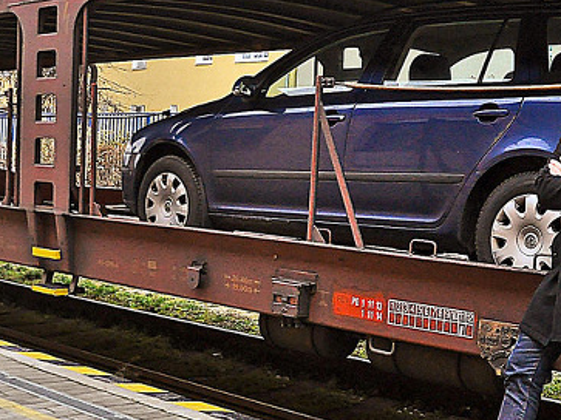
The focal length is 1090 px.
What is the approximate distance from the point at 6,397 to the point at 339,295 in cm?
230

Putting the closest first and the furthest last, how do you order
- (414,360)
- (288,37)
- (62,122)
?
(414,360), (62,122), (288,37)

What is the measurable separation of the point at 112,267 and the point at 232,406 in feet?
4.22

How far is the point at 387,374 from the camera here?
8.01 meters

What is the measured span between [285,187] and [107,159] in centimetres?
1493

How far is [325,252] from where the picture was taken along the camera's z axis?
19.5 feet

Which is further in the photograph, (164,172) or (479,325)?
(164,172)

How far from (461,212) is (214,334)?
13.3 ft

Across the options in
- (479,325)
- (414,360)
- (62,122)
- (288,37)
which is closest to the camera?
(479,325)

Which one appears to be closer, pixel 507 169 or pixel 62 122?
pixel 507 169

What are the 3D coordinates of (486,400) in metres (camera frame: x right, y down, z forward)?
(1.37, 1.27, 7.33)

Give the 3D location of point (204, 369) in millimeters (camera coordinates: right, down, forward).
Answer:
(-582, 1228, 8404)

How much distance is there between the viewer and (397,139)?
20.6 feet

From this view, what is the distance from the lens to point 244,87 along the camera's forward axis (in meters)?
7.39

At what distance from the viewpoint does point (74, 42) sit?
24.9 feet

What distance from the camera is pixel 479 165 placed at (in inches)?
229

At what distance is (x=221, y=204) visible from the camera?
741cm

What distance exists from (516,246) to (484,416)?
1.86 meters

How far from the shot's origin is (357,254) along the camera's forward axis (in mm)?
5759

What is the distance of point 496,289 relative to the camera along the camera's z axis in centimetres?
511

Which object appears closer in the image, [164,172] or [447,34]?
[447,34]

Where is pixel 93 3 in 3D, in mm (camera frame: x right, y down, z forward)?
(-1346, -1485, 7849)

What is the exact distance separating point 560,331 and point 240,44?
21.1 ft
